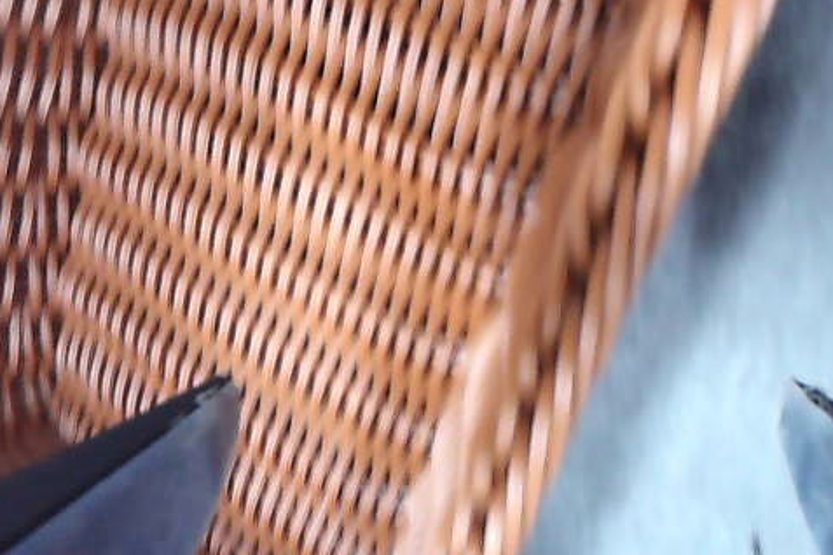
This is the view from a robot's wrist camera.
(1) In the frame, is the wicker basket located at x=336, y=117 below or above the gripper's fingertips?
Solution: The wicker basket located at x=336, y=117 appears above the gripper's fingertips in the frame.
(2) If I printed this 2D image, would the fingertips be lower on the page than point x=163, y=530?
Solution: No.
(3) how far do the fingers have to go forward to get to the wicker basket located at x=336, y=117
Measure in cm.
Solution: About 7.7 cm, forward only.
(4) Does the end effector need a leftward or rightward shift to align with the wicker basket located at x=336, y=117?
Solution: Left, judging by the image.
